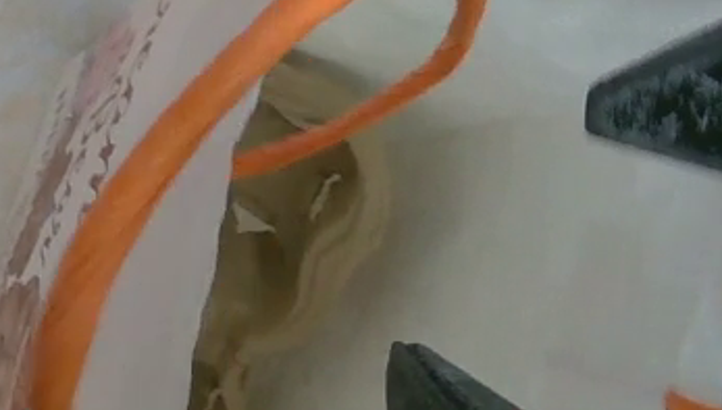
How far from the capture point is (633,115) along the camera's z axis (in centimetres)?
17.7

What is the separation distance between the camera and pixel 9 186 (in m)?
0.381

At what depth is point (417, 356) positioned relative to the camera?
0.144 metres

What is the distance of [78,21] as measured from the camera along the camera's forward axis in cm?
39.7

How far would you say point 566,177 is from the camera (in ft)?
0.881
